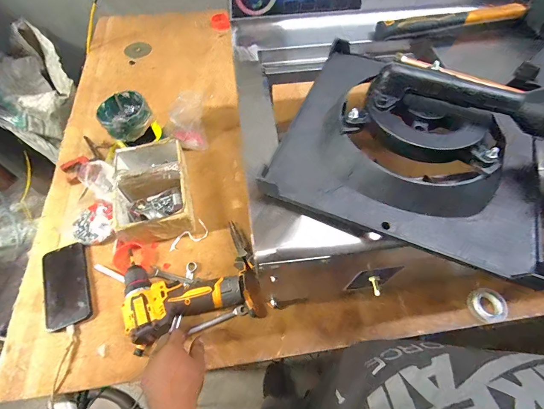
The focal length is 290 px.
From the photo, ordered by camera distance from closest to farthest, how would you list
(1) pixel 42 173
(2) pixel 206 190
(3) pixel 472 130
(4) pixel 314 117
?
1. (3) pixel 472 130
2. (4) pixel 314 117
3. (2) pixel 206 190
4. (1) pixel 42 173

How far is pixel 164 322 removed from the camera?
0.498 metres

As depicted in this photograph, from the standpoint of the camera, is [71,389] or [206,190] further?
[206,190]

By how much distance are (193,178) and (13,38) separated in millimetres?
946

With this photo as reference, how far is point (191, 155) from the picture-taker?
0.736 metres

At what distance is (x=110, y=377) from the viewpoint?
0.517 meters

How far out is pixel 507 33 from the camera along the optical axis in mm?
511

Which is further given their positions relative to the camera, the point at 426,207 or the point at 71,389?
the point at 71,389

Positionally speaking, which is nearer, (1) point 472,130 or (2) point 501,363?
(2) point 501,363

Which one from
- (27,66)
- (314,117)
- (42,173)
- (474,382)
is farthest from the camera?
(42,173)

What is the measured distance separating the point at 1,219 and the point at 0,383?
153.3 cm

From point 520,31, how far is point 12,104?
1.414 metres

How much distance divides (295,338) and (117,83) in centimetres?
88.1

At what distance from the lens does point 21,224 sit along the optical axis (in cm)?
149.0

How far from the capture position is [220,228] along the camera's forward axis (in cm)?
66.6

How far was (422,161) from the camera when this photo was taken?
30.8cm

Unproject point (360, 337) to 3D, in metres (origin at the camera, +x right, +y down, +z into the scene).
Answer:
(0.168, 0.253, 0.549)

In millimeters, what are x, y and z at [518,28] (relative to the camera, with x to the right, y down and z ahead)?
(434, -310, 507)

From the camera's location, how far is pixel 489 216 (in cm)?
31.2

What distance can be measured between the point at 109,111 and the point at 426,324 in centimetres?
81.8

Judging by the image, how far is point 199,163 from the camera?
0.739m

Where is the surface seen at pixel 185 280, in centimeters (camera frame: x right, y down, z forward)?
(-17.6, 15.5, 59.0)

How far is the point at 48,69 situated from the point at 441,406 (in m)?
1.470
